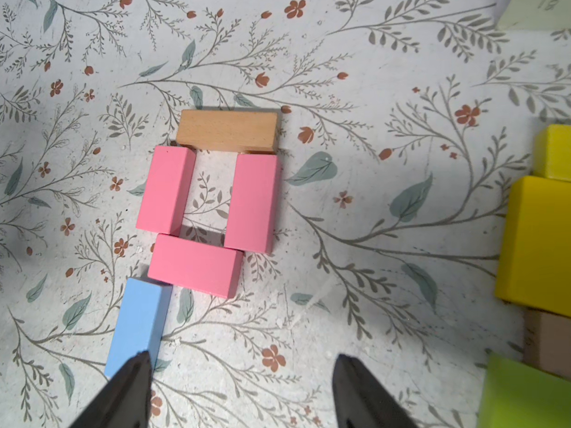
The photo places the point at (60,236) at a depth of 23.9cm.
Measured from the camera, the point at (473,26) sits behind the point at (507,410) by 5.2cm.
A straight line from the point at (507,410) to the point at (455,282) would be 5.5cm long.
